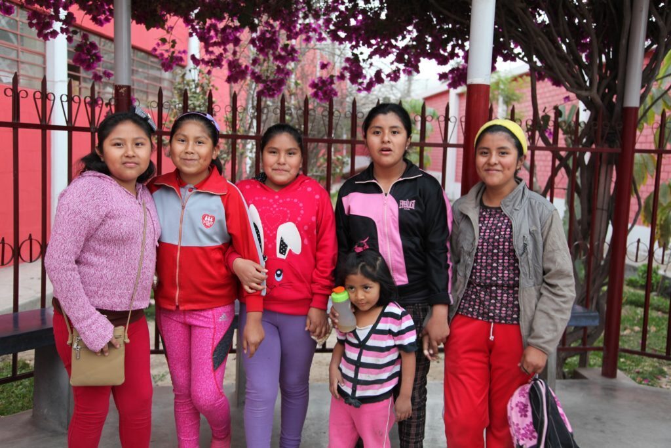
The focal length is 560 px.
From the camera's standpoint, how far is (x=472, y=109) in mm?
2893

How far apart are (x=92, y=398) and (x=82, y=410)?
7cm

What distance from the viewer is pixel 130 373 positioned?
2307mm

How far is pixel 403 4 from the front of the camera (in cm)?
464

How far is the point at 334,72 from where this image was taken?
448 inches

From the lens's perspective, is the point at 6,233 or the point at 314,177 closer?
the point at 6,233

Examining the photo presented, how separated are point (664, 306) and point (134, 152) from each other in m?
7.47

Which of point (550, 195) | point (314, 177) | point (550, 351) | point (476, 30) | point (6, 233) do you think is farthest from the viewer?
point (314, 177)

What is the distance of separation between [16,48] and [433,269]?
23.4 feet

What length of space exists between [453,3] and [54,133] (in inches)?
230

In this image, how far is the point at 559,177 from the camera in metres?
11.7

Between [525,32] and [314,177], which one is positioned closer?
[525,32]

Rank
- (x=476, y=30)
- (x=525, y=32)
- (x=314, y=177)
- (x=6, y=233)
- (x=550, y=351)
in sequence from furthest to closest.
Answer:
(x=314, y=177), (x=6, y=233), (x=525, y=32), (x=476, y=30), (x=550, y=351)

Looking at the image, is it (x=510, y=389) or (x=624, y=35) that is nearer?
(x=510, y=389)

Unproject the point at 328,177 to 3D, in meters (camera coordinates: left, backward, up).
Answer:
(0.05, -3.73, 0.31)

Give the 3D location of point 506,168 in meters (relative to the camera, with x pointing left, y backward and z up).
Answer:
(-0.71, -2.33, 0.23)

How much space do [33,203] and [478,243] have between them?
7.34 meters

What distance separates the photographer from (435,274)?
7.86 feet

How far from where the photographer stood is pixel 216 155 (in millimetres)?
2533

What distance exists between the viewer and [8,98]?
7.03 meters

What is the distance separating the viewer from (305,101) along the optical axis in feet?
11.3

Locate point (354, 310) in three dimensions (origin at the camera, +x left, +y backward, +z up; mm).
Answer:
(-83, -2393, -369)

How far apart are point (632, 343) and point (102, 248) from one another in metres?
5.77
